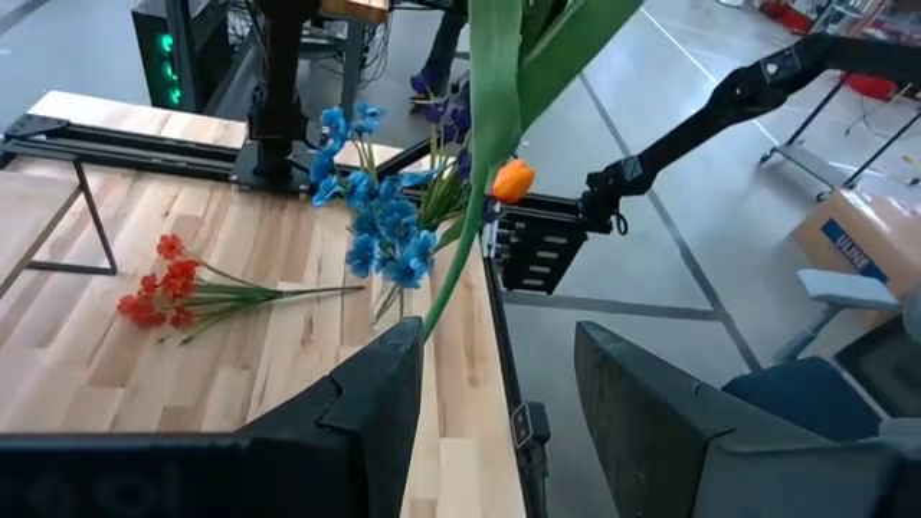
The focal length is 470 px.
Prompt: What distance along the pointing axis separates the jaws from the orange tulip at (515, 174)? In cm, please.
Response: Around 34.4 centimetres

Prompt: gripper has to go right for the orange tulip at (515, 174)?
Response: Yes

